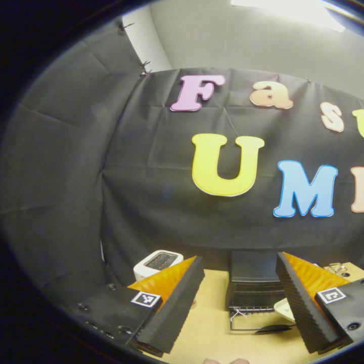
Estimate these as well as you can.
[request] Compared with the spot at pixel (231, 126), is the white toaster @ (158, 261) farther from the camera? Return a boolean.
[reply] false
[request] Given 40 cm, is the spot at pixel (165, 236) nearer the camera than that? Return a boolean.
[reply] false
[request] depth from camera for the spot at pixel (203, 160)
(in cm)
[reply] 77.5 cm
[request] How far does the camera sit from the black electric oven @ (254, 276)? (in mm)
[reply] 379 mm
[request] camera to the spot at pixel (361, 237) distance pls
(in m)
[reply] 0.447 m
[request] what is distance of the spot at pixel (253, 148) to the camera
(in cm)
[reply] 71.7 cm
